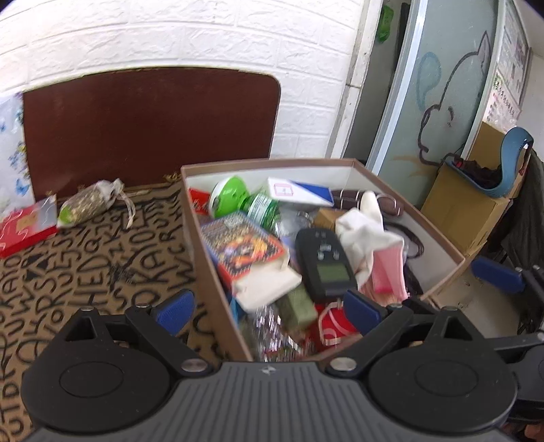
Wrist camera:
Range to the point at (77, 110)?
around 295 mm
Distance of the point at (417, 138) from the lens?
around 758 mm
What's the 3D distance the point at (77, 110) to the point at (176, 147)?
around 205 mm
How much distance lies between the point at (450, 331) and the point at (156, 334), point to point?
around 110 mm
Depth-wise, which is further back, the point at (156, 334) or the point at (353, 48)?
the point at (353, 48)
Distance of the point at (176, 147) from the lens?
around 426 mm
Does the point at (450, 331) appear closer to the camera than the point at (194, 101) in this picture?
yes
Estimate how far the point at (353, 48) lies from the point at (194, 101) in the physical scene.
around 413 mm
